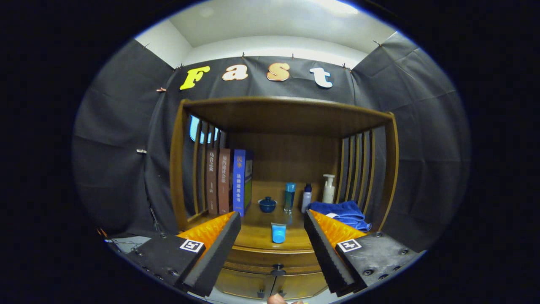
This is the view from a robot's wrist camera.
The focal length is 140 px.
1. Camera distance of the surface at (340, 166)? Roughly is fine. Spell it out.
Five hundred eighty-six millimetres.
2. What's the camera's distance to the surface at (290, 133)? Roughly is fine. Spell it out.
Six hundred three millimetres.
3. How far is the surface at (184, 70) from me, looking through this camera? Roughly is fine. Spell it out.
Nine hundred fifty-three millimetres.
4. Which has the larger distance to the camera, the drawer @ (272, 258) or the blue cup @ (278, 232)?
The blue cup.
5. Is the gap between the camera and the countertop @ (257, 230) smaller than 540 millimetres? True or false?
True.
